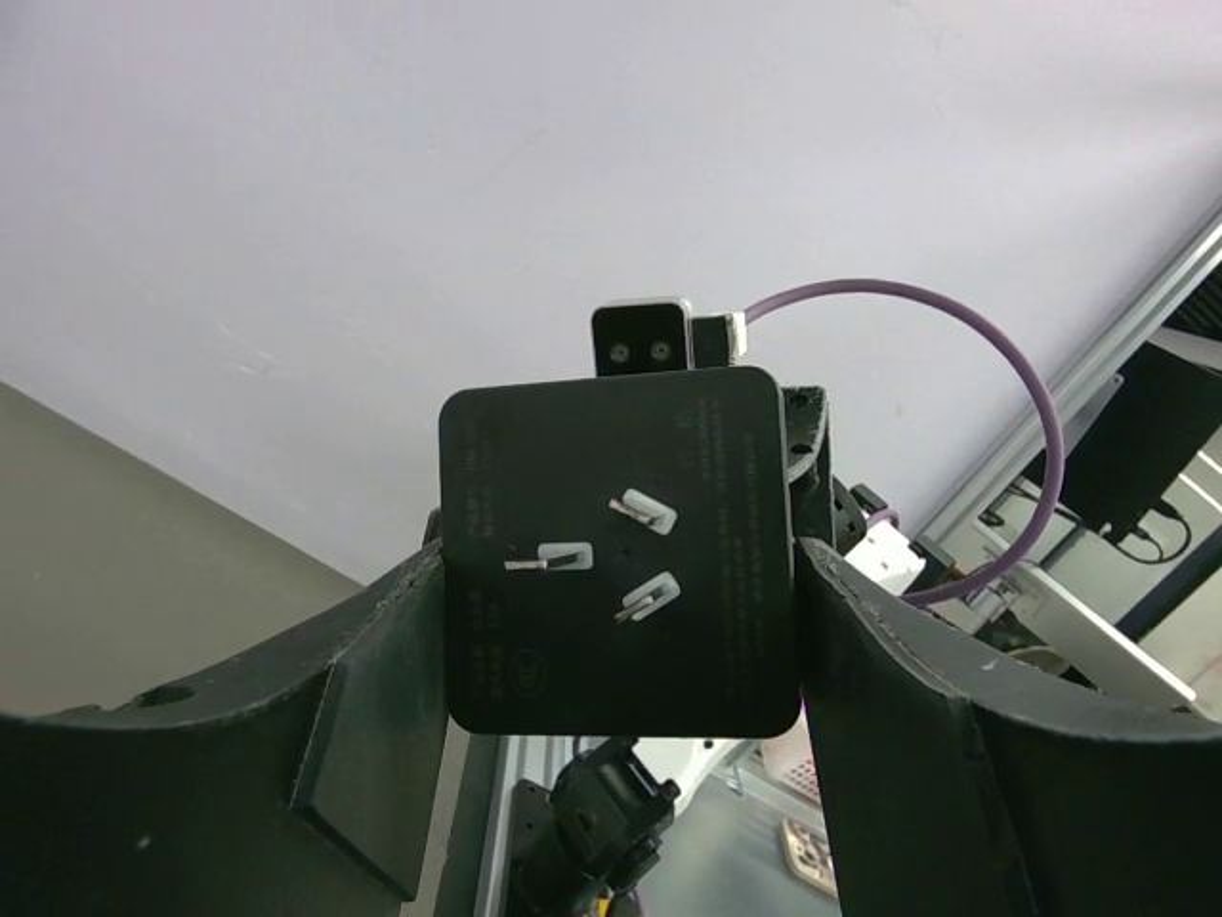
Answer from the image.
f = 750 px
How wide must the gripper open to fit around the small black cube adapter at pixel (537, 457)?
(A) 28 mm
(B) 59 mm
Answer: (B)
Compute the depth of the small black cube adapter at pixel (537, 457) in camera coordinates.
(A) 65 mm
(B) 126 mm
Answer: (B)
